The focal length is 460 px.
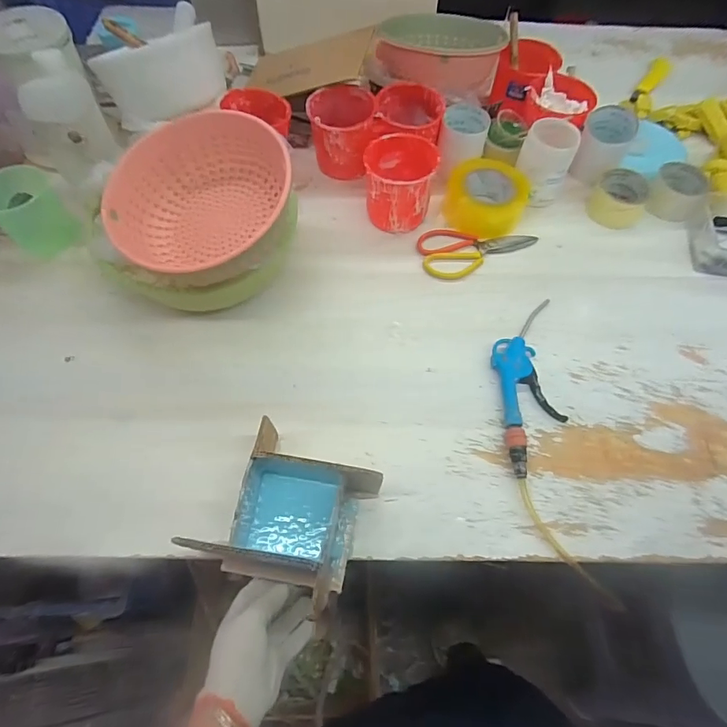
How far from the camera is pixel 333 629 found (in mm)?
1145

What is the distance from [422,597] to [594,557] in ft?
2.73

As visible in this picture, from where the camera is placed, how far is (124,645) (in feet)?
3.01

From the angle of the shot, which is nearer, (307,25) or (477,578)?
(307,25)

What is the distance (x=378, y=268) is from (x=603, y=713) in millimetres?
1112

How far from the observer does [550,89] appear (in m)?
0.81

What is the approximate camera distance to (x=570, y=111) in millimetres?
808

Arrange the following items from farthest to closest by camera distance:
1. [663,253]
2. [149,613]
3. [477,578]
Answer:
[477,578], [149,613], [663,253]

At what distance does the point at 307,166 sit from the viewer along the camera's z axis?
0.86 meters

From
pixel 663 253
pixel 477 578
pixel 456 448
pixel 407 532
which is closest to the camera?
pixel 407 532

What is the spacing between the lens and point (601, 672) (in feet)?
3.36

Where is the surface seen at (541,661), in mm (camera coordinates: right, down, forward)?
(443, 741, 1141)

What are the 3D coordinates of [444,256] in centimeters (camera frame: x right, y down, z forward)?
(13.3, -17.6, 75.3)

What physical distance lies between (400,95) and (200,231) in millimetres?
448

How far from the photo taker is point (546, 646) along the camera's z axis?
1135mm

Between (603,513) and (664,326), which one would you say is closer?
(603,513)

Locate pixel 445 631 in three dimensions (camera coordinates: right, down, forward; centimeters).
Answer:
(22.0, 72.0, 123.5)

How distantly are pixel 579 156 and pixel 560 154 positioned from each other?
84 mm

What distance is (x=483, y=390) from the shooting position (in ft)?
2.16

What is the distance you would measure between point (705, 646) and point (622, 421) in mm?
502

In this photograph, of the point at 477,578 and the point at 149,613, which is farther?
the point at 477,578

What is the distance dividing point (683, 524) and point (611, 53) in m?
1.02

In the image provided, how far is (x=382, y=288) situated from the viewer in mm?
730
